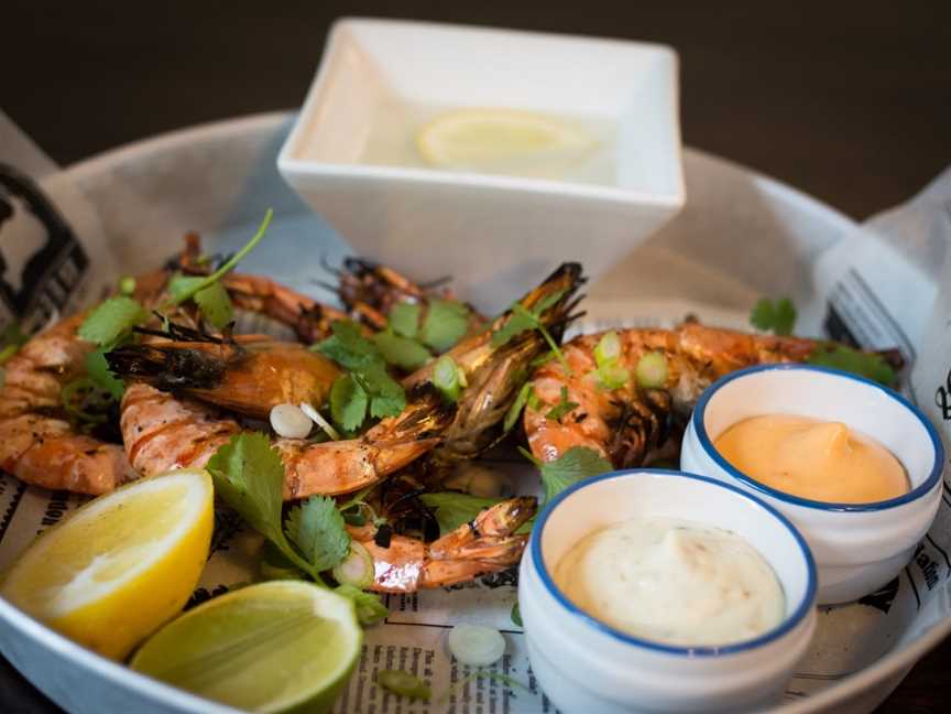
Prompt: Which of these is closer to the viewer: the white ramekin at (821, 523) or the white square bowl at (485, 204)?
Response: The white ramekin.

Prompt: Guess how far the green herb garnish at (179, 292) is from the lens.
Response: ~44.4 cm.

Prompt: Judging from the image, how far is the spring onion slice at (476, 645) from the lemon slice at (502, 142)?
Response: ~19.9 cm.

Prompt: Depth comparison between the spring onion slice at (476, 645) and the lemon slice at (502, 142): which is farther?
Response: The lemon slice.

